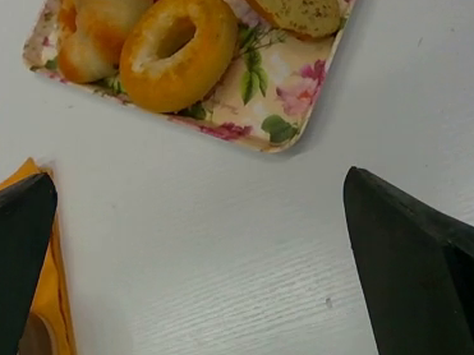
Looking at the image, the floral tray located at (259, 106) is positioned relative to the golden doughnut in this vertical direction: down.
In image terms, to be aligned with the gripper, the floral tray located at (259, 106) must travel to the left.
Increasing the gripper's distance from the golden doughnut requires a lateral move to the right.
